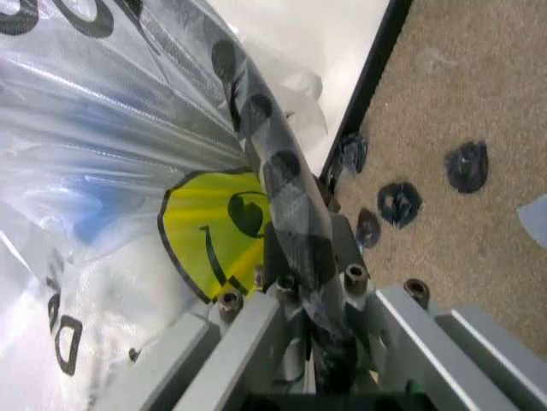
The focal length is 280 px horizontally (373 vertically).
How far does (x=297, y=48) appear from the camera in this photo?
46.6 cm

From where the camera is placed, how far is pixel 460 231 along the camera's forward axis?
1.413 ft

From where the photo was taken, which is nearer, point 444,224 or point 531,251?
point 531,251

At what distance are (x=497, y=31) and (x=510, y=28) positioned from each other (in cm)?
1.5

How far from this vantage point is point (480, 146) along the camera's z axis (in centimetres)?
41.4

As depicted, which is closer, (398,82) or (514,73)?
(514,73)

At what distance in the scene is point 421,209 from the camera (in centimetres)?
48.2

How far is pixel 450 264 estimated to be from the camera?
1.439ft

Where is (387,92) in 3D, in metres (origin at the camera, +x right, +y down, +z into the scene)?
(0.230, -0.170, 0.543)

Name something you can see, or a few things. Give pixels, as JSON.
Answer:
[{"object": "bag", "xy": [128, 128]}]

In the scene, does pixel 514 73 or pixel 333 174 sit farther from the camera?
pixel 333 174

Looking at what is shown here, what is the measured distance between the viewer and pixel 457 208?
0.435 m

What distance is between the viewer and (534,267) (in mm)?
357

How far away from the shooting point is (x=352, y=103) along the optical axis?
0.559m

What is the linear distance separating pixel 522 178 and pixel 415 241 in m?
0.162

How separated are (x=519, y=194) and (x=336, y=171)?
31.1 centimetres

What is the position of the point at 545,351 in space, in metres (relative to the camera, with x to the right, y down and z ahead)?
(0.344, 0.134, 0.343)

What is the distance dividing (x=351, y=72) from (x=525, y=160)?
287mm
